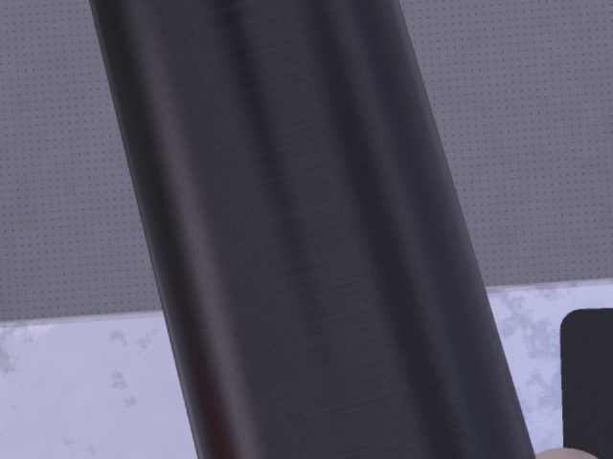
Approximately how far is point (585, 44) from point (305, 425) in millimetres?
1286

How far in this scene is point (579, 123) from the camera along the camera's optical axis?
147.1cm

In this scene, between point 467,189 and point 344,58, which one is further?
point 467,189

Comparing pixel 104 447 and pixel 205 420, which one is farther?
pixel 104 447

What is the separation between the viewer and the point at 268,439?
0.790ft

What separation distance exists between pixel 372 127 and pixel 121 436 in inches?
18.01

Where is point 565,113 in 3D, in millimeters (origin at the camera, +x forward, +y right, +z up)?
(1471, 265, 119)

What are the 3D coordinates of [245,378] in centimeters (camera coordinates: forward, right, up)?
(24.4, -1.0, -2.5)

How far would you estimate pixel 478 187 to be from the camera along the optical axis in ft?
4.83

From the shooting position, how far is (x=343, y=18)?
0.26 metres

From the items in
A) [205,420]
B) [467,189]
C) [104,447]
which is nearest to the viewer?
[205,420]

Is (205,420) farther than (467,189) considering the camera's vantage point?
No

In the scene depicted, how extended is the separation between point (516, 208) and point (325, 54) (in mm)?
1233

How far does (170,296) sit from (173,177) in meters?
0.02

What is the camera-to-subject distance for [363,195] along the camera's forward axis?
0.25m

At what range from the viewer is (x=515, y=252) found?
1.47 meters

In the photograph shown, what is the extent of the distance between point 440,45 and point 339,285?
1252mm

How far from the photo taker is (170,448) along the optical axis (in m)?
0.69

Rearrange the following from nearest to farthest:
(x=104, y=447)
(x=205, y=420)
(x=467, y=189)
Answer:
(x=205, y=420) → (x=104, y=447) → (x=467, y=189)

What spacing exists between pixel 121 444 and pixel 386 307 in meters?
0.46

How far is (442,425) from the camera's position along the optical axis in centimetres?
23.9

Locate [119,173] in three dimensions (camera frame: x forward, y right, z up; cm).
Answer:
(147.1, -19.2, 5.7)

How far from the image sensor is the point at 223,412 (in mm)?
248
